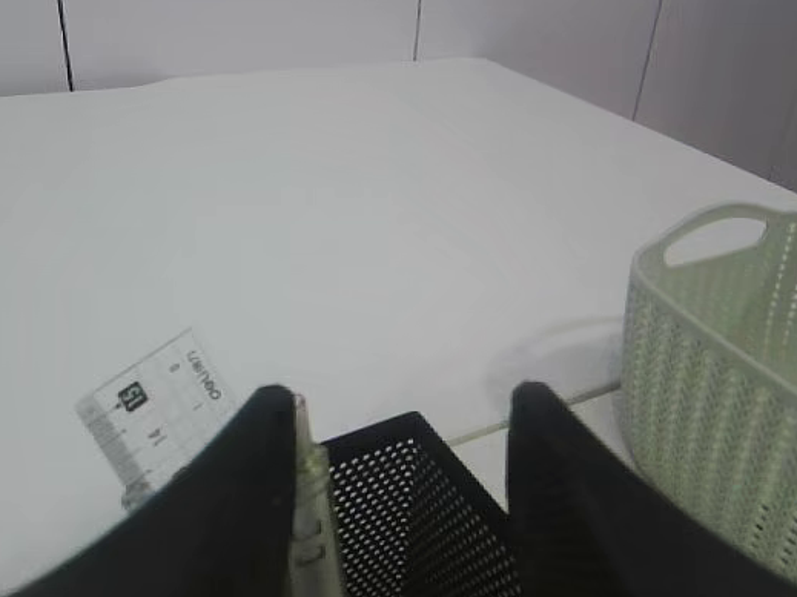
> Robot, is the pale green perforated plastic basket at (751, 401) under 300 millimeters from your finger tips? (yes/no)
yes
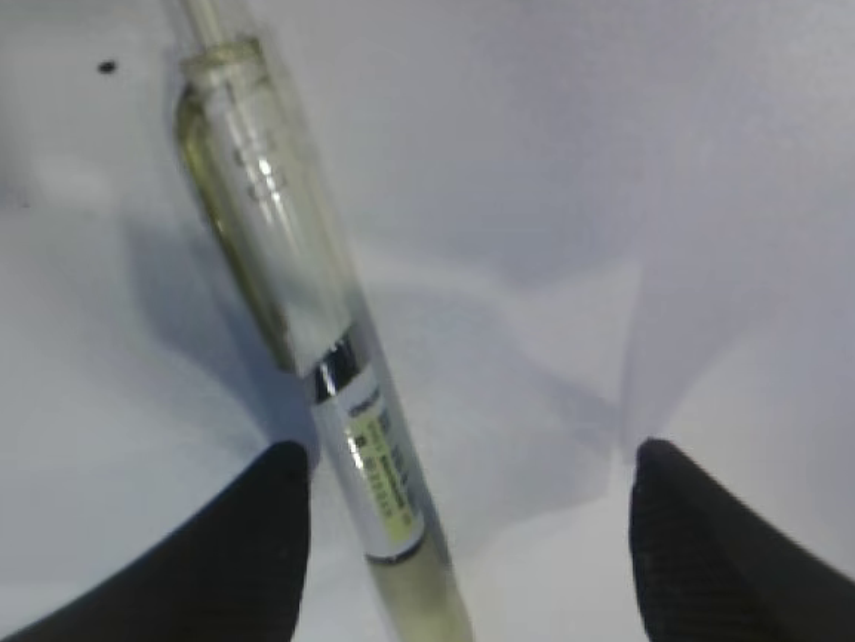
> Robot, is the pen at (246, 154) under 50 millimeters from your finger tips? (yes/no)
no
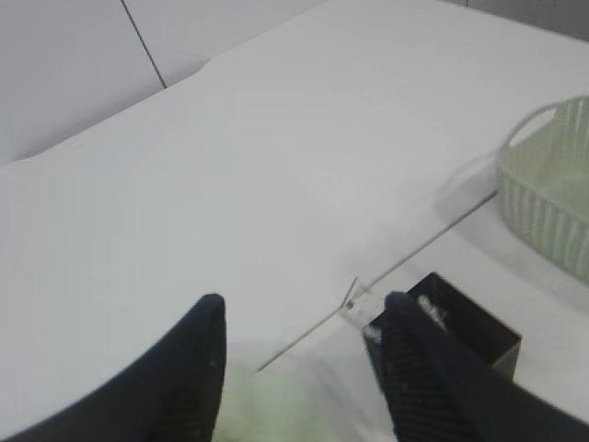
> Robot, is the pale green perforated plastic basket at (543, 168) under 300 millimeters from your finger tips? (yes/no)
no
